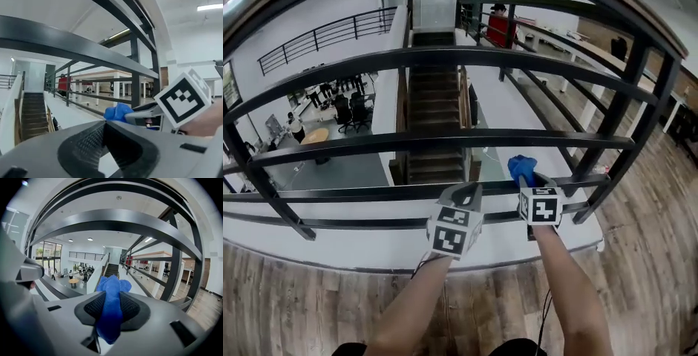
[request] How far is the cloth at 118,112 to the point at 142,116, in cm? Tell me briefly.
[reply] Around 7.0 cm, point to point.
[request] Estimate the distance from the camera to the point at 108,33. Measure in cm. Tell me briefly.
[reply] Close to 365.0 cm.
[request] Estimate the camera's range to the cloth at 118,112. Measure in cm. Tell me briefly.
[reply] Looks like 23.4 cm.
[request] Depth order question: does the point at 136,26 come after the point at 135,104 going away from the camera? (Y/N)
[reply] N
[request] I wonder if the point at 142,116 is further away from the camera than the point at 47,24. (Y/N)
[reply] N
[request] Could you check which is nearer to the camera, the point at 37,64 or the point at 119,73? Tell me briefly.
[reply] Closer: the point at 119,73
